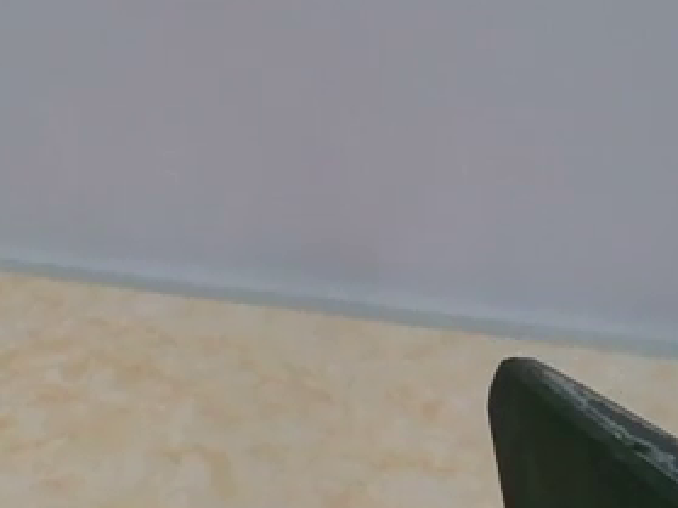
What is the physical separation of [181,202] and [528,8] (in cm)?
30.2

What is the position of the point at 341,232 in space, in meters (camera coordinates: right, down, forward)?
(-0.001, -0.017, 0.811)

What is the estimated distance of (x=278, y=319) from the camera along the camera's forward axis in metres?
0.817

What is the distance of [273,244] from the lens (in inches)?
32.62

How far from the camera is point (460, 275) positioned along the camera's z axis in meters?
0.820

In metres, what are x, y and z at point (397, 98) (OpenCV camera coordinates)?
(0.037, -0.107, 0.732)

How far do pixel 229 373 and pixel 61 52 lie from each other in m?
0.265

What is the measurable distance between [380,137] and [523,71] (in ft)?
0.357

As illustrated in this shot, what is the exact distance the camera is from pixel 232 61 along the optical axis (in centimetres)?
73.2

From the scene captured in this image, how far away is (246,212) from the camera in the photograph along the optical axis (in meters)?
0.814

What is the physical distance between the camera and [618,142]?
28.69 inches

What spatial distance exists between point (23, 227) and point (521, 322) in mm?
411

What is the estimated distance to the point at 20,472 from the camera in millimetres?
696

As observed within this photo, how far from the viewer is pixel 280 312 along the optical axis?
0.823m

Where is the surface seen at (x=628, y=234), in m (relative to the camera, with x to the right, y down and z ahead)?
(0.200, -0.014, 0.772)

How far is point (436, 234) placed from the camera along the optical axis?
798 mm
